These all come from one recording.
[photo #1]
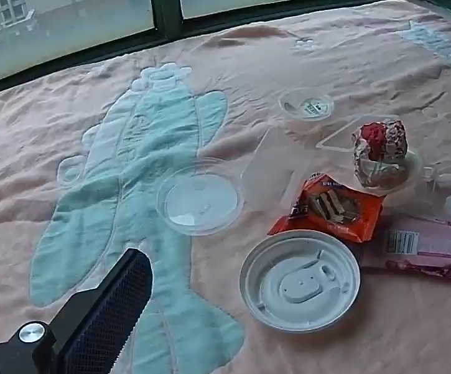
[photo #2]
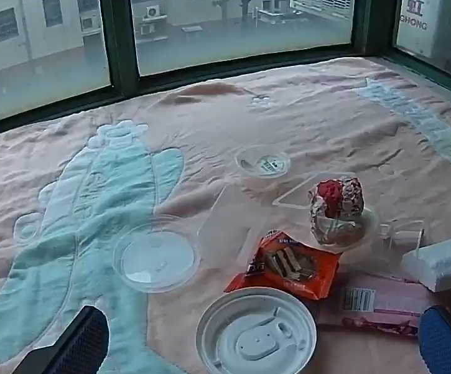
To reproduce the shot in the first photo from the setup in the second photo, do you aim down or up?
down
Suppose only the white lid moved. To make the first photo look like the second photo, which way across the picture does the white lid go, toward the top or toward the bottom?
toward the bottom
